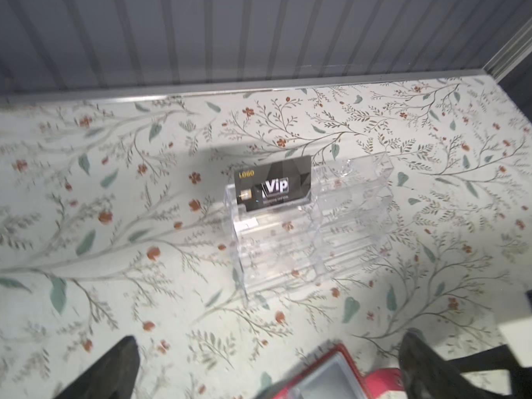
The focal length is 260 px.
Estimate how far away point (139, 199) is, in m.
0.34
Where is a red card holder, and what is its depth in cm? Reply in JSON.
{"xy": [385, 380], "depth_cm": 29.0}
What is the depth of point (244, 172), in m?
0.26
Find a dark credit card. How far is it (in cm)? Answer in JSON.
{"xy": [275, 183], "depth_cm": 27.5}
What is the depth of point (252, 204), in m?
0.27
